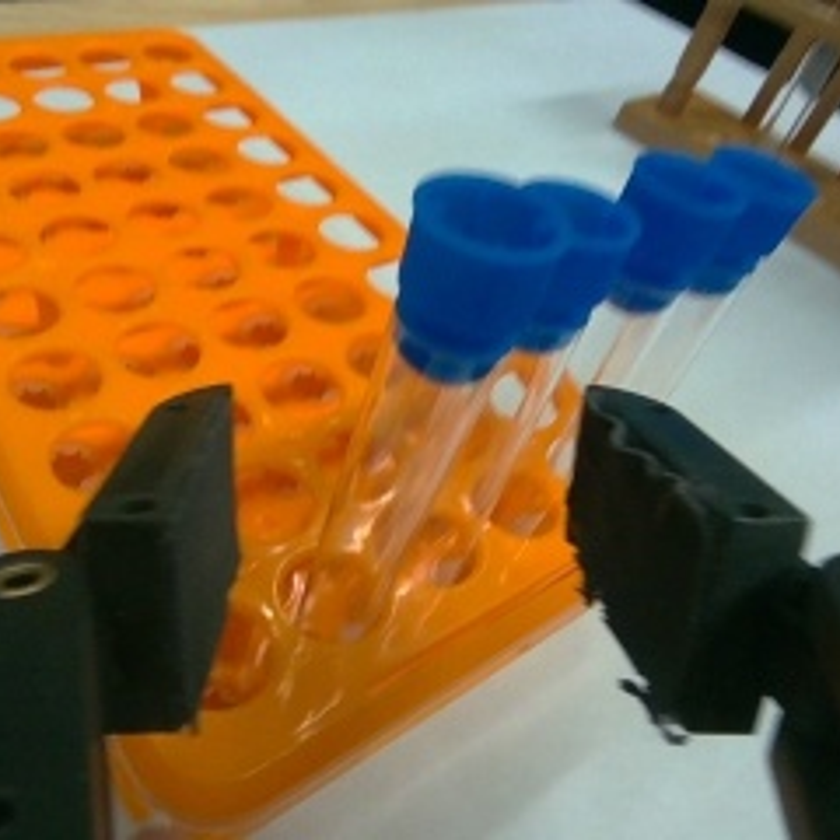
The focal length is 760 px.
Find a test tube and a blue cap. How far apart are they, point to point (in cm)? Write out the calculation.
Test tube: at (390, 488), depth: about 10.7 cm
Blue cap: at (600, 222), depth: about 9.6 cm
Difference across the image: about 4.3 cm
Depth difference = 10.7 - 9.6 = 1.1 cm
Total distance = sqrt(difference across the image^2 + depth difference^2) = sqrt(4.3^2 + 1.1^2) = 4.4 cm
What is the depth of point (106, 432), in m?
0.148
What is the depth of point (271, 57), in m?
0.390
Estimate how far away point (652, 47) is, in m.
0.511
